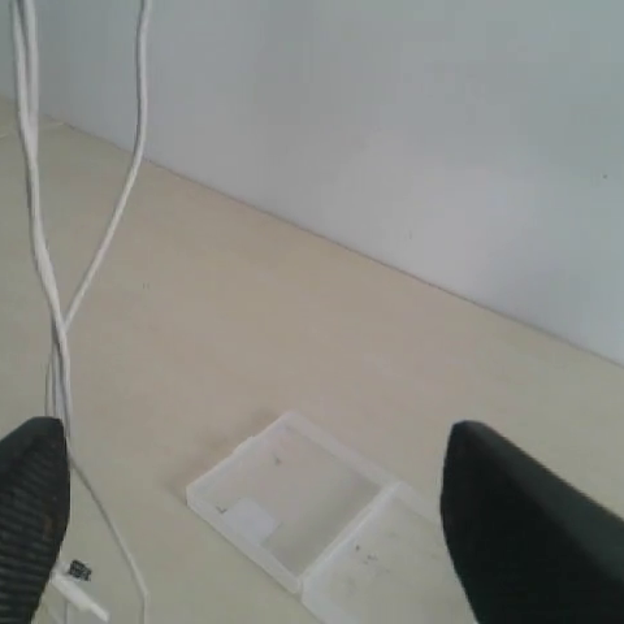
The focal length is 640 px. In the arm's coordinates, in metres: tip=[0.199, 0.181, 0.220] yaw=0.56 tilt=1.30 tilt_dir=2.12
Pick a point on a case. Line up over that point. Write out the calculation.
Case: at (334, 512)
Where the gripper would land: below the picture
Error right in the picture ≈ 0.070 m
Error up in the picture ≈ 0.173 m
Picture right, in the arm's axes = (cos(yaw), sin(yaw)) = (cos(0.56), sin(0.56)) = (0.847, 0.531)
Picture up, in the arm's axes = (-sin(yaw), cos(yaw)) = (-0.531, 0.847)
Move = error right · picture right + error up · picture up = 0.070 · (0.847, 0.531) + 0.173 · (-0.531, 0.847) = (-0.033, 0.184) m
Target = tip + move = (0.199, 0.181) + (-0.033, 0.184) = (0.166, 0.365) m
Length of the move = √((-0.033)² + 0.184²) = 0.187 m
Already lined up (within 0.02 m)? 0.187 ≥ 0.02, so no
